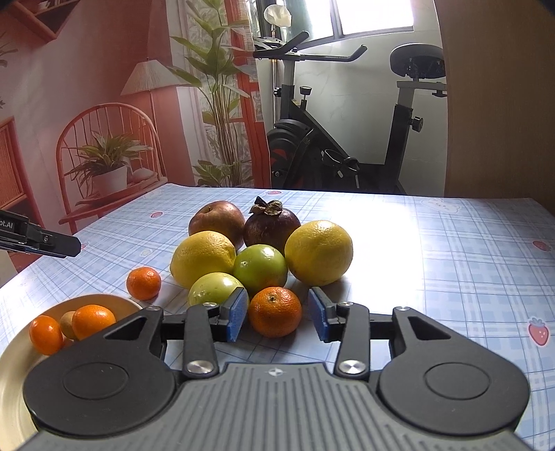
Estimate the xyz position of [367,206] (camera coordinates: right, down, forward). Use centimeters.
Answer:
(13.4, -3.5, 36.5)

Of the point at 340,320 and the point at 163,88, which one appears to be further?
the point at 163,88

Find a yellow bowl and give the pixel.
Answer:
(14, 350)

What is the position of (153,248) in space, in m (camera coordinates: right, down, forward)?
(-0.171, 0.025, 0.333)

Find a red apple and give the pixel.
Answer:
(217, 219)

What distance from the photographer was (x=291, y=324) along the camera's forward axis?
0.168 m

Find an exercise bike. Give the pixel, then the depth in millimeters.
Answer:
(333,153), 849 millimeters

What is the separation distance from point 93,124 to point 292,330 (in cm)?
93.4

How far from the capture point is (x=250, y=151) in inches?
44.58

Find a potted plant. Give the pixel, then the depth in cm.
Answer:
[108,170], 77.2 cm

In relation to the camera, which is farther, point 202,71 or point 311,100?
point 311,100

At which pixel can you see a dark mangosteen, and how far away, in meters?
[271,224], 0.246 meters

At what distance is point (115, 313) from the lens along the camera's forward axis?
190 mm

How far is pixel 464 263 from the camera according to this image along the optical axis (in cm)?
21.0

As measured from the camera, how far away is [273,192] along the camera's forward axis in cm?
47.6

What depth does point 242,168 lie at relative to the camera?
113.5cm

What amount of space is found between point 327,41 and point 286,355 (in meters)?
1.532

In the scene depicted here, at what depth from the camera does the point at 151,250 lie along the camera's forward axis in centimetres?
32.9

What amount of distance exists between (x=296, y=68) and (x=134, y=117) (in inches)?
37.67

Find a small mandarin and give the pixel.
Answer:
(275, 311)

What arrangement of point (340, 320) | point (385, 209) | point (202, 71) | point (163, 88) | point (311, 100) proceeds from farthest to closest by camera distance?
point (311, 100) → point (202, 71) → point (163, 88) → point (385, 209) → point (340, 320)

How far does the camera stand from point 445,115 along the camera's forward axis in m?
0.826

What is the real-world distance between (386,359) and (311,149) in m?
1.071
